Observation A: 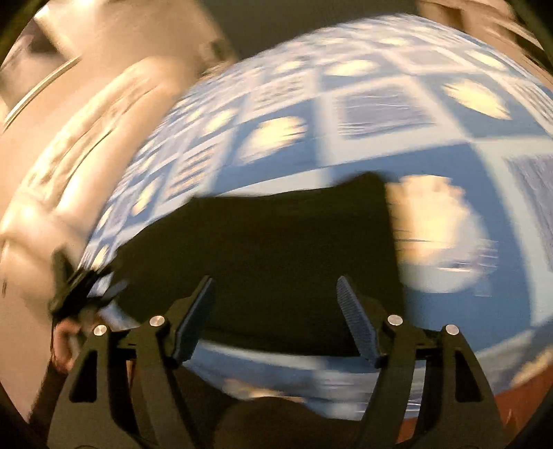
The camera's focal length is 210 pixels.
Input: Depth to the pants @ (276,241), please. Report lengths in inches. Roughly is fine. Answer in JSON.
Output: {"answer_in": 10}
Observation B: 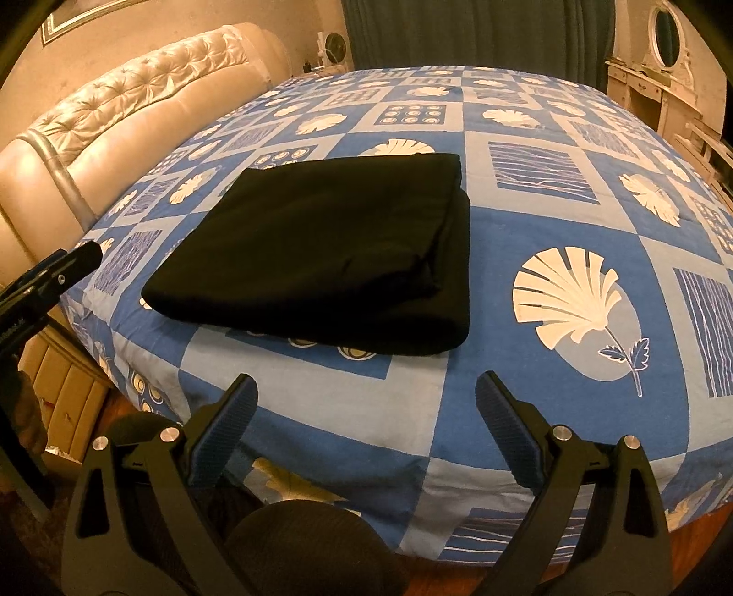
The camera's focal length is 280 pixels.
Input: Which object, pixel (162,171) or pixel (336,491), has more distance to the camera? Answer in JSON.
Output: {"answer": "pixel (162,171)"}
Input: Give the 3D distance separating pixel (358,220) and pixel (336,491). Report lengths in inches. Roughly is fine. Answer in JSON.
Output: {"answer_in": 8}
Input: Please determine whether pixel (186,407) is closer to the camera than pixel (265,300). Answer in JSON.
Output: {"answer": false}
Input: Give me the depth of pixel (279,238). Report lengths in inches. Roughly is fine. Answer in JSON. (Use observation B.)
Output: {"answer_in": 9}
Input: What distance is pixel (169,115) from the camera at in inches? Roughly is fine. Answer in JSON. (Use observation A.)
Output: {"answer_in": 50}
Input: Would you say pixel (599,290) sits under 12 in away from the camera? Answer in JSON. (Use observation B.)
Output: {"answer": true}
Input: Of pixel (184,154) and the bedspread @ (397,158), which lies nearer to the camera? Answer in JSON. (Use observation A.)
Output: {"answer": "bedspread @ (397,158)"}
